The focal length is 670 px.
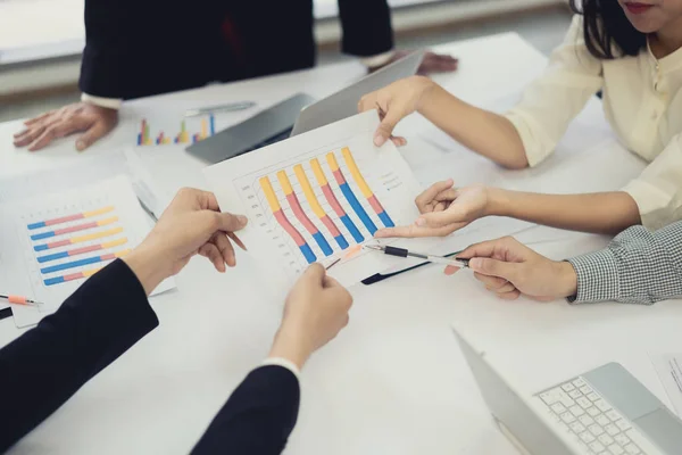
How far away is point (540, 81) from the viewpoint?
4.50ft

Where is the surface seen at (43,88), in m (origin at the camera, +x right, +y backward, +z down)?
(-1.06, -2.37, -0.49)

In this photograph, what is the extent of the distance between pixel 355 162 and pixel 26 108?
1.76 m

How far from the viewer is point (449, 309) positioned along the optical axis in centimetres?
101

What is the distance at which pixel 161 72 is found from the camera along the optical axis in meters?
1.61

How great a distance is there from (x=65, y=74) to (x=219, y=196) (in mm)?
1676

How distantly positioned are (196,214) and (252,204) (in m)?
0.09

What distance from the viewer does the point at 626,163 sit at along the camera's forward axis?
1313mm

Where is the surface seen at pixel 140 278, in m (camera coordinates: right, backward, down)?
(-0.27, -0.90, 0.07)

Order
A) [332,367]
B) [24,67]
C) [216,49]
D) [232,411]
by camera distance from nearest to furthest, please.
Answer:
[232,411] → [332,367] → [216,49] → [24,67]

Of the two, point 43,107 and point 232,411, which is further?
point 43,107

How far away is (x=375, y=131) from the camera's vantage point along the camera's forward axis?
1.09 metres

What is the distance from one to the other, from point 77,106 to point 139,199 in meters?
0.36

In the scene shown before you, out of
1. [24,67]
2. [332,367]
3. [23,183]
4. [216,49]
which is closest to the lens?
[332,367]

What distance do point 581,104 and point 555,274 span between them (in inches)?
19.9

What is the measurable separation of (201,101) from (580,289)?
93 cm

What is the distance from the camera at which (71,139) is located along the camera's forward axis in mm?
1397

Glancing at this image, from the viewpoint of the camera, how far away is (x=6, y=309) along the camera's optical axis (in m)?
1.01

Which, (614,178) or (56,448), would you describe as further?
(614,178)

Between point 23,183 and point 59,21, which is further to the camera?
point 59,21

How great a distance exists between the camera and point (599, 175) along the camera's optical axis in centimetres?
128

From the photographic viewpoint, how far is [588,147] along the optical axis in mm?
1366

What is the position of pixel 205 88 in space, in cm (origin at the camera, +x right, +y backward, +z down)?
(-32, -157, -33)
